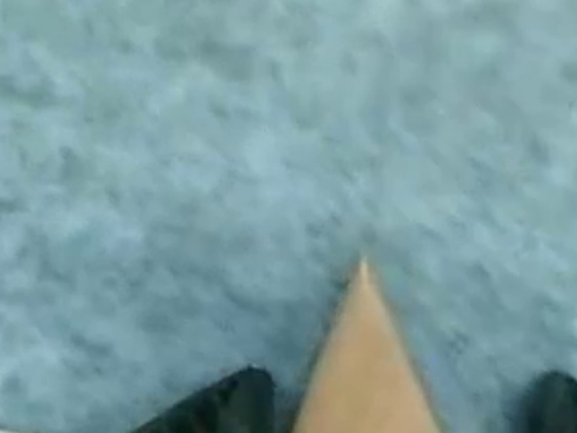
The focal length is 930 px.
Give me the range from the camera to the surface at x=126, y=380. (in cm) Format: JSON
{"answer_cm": 12}

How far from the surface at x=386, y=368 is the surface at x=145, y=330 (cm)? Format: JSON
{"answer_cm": 3}

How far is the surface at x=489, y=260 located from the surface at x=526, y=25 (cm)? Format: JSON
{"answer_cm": 3}

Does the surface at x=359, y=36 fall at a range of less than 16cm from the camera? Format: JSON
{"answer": true}

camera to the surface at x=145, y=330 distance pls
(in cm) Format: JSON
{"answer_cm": 12}

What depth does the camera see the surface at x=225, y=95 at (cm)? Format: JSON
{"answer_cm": 11}

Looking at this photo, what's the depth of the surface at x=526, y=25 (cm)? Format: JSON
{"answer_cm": 11}

